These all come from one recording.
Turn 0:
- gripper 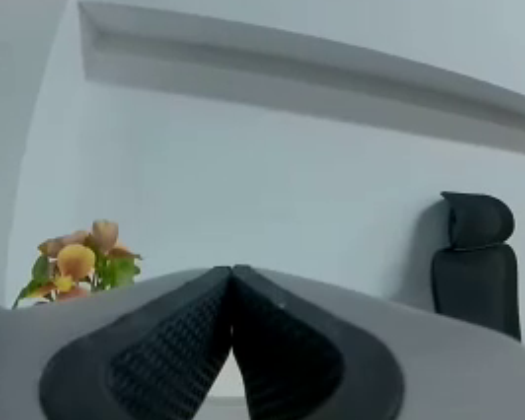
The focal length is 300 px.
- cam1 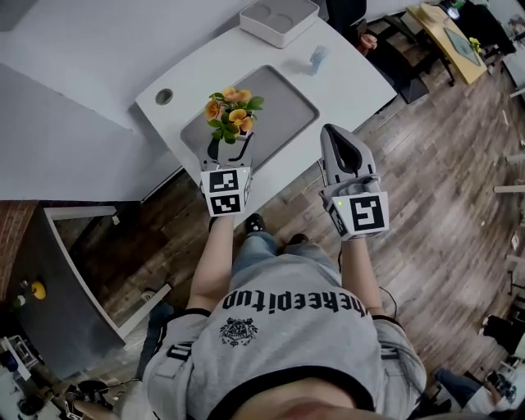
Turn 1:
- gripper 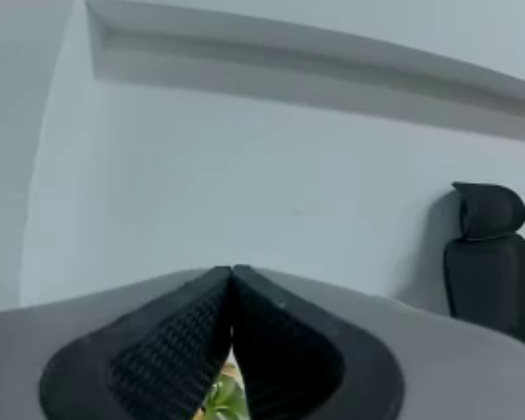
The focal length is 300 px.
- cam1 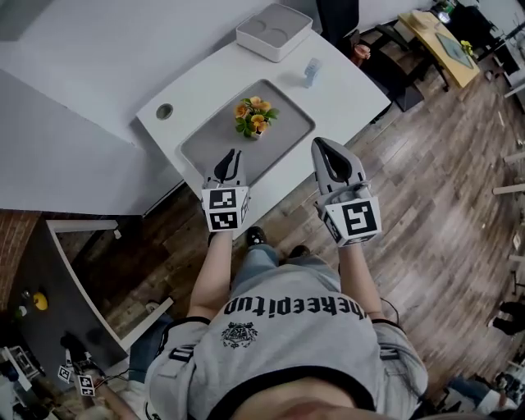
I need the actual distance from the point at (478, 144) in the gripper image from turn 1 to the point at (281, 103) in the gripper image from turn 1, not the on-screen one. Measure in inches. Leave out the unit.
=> 28.4
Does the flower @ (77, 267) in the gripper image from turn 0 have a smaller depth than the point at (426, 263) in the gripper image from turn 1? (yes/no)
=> Yes
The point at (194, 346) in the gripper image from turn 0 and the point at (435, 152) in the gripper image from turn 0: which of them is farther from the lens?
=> point at (435, 152) in the gripper image from turn 0
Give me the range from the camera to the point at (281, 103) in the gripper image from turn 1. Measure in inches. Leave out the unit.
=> 30.2
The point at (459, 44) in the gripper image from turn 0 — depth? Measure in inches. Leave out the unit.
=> 28.5
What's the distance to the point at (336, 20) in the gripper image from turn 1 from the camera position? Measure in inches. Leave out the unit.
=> 24.2
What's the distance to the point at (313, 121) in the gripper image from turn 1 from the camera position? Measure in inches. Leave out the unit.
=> 31.0
